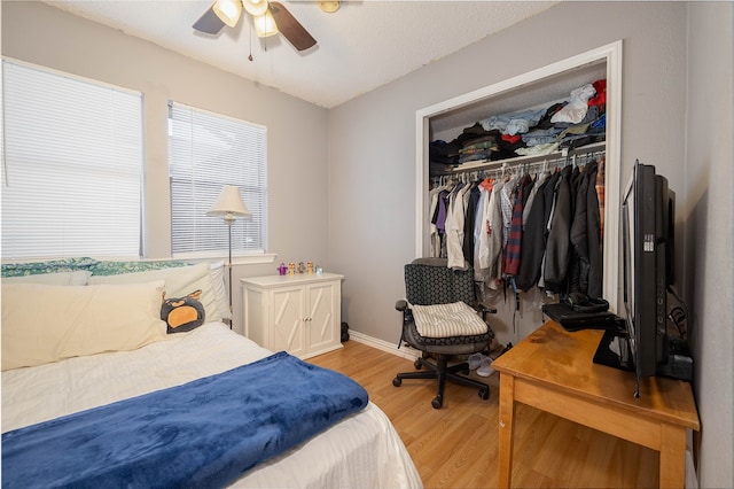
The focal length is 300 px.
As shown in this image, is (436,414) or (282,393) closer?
(282,393)

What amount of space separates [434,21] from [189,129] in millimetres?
2137

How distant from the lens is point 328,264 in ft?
11.7

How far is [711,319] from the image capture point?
2.55 feet

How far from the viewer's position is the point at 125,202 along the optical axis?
2.27 metres

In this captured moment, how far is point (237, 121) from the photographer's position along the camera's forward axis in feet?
9.24

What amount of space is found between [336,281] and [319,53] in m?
2.04

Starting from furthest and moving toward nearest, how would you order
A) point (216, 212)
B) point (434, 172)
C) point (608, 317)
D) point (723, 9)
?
point (434, 172) > point (216, 212) > point (608, 317) > point (723, 9)

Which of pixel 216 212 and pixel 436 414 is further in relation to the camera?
pixel 216 212

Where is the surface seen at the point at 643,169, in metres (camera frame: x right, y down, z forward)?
(0.78, -0.21, 0.83)

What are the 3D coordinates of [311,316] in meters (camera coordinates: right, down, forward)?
(-0.54, 0.69, 2.86)

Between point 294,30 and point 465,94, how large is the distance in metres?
1.37

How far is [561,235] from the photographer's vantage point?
195cm

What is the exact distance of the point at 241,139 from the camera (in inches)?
113

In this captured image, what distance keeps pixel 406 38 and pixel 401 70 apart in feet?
1.46

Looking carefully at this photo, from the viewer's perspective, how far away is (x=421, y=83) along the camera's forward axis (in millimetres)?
2658

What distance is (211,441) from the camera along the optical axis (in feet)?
2.56

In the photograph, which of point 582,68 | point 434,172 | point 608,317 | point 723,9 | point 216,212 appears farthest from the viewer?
point 434,172

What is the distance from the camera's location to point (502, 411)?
113 cm

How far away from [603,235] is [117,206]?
3335mm

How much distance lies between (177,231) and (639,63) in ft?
11.0

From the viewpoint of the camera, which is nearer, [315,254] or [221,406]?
[221,406]

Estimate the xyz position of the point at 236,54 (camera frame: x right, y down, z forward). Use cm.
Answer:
(-108, -157, 246)
